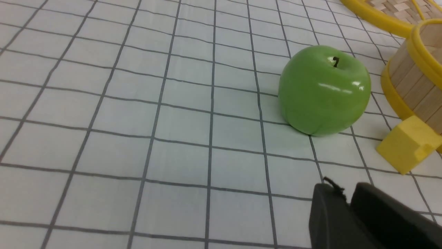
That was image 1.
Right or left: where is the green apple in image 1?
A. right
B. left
A. right
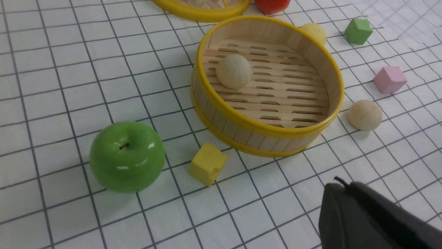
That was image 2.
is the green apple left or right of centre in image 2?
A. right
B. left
B. left
